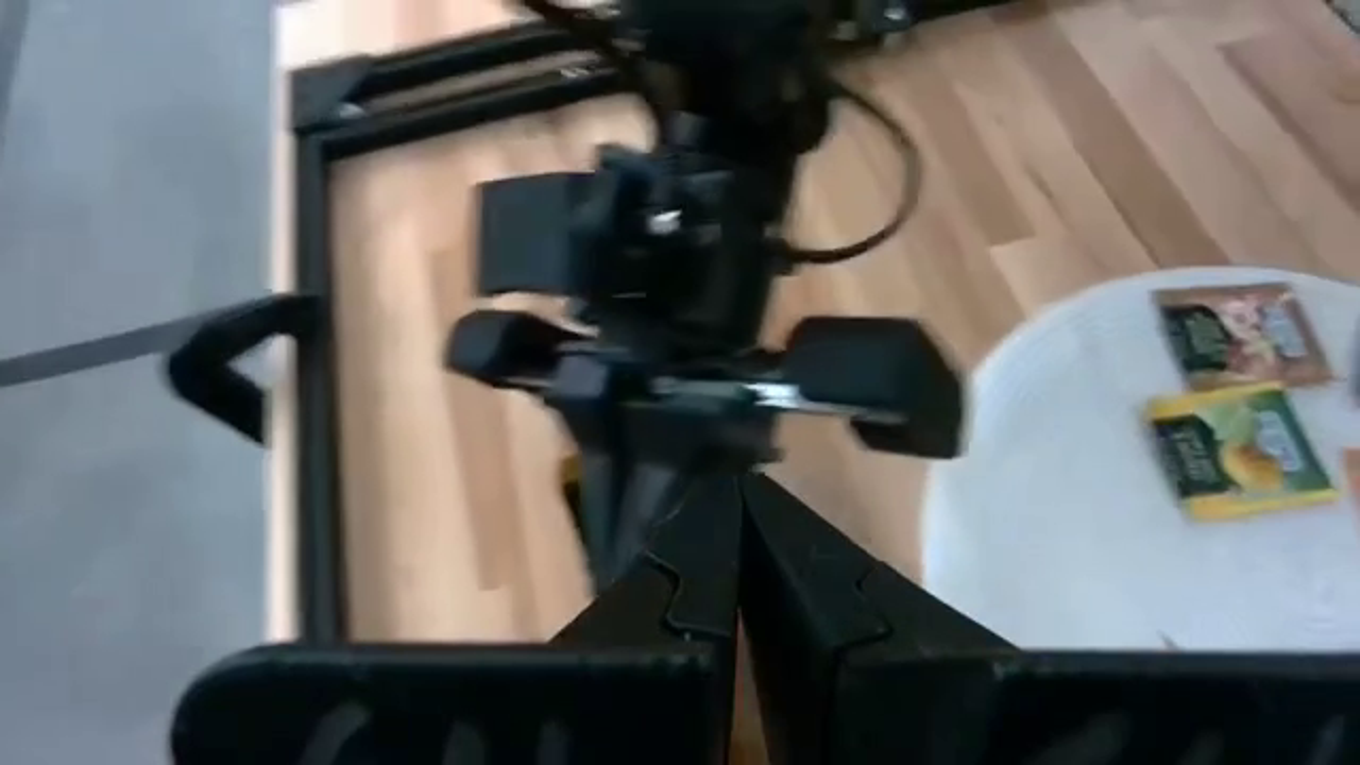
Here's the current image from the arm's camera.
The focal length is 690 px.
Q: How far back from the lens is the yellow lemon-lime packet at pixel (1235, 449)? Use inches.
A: About 14.3 in from the camera.
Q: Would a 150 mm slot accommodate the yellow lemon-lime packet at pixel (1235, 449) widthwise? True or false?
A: True
